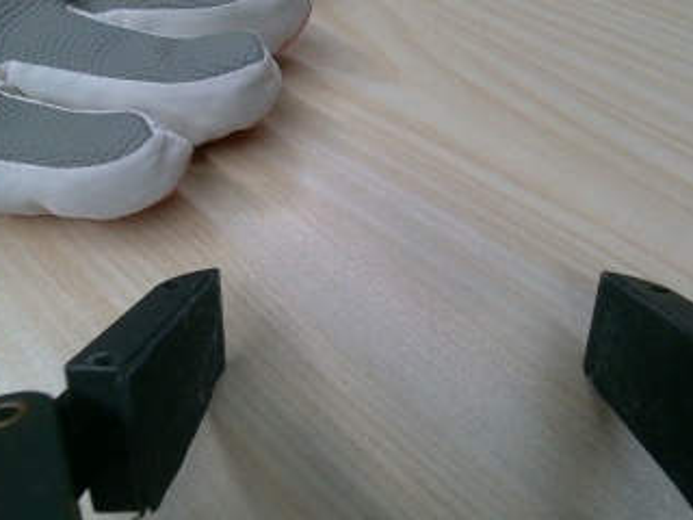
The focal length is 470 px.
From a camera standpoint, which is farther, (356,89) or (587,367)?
(356,89)

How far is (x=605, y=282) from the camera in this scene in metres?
0.081

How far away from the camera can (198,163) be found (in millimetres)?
134

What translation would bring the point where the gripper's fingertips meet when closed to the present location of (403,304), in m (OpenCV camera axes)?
(0.002, 0.002, -0.002)

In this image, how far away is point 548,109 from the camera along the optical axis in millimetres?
139

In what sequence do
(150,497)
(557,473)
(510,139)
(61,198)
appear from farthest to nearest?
(510,139), (61,198), (557,473), (150,497)

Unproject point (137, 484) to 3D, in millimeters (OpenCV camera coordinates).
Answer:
(-27, 29, 62)

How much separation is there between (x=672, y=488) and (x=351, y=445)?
0.208 ft

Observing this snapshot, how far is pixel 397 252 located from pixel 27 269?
0.092 meters

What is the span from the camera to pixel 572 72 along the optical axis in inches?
5.75

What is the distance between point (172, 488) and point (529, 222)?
102 mm

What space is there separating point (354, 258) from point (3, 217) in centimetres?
9.5

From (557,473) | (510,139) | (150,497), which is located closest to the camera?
(150,497)

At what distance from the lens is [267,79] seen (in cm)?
12.5

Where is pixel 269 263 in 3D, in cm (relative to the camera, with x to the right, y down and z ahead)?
(-1.9, 0.1, 11.7)

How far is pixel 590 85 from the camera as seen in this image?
0.470ft

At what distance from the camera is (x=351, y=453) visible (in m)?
0.095

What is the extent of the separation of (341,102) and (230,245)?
5.7 centimetres

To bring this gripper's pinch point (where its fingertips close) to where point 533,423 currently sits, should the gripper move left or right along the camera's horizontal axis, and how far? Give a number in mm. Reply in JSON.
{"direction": "right", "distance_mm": 27}

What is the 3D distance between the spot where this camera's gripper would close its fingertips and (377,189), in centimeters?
3.1

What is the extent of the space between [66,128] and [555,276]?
0.123 m

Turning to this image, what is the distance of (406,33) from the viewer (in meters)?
0.157

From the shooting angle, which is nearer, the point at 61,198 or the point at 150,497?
the point at 150,497

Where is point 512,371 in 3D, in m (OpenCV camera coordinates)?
(0.036, 0.024, 0.102)

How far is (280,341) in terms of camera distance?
107mm

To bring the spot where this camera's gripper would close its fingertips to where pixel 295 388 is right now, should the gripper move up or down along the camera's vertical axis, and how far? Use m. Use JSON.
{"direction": "down", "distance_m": 0.019}

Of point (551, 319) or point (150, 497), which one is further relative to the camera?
point (551, 319)
